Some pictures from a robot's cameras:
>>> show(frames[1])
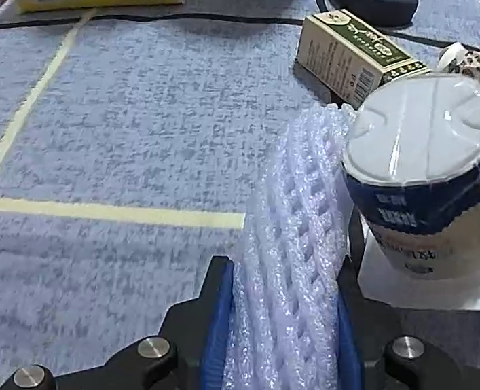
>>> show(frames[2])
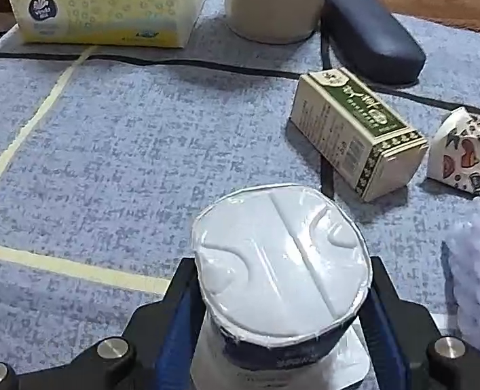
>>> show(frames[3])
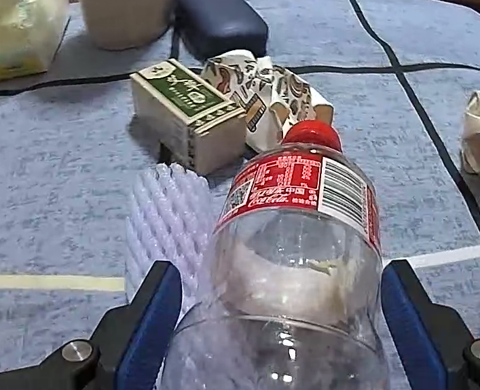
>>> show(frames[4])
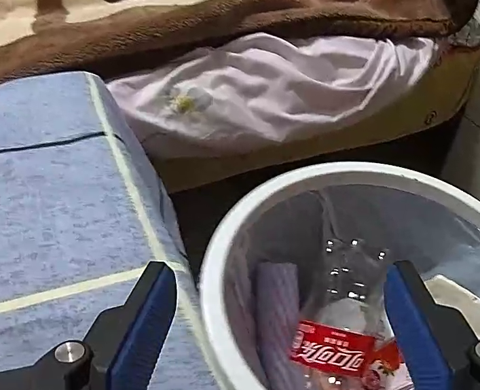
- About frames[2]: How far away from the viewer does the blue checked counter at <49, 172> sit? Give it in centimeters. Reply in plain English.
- Its depth is about 19.2 centimeters.
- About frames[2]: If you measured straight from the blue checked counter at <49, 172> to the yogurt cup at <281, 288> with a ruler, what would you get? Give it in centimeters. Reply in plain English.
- roughly 14.4 centimeters
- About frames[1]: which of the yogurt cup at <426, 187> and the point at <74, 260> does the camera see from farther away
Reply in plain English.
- the point at <74, 260>
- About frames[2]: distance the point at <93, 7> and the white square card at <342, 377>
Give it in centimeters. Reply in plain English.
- It's about 25.6 centimeters.
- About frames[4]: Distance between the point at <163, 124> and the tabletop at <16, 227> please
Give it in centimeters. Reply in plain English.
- About 31.2 centimeters, straight-line.
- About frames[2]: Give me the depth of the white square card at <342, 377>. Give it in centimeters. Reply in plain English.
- I'd estimate 13.4 centimeters.
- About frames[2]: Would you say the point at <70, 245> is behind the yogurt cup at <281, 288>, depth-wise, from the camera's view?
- yes
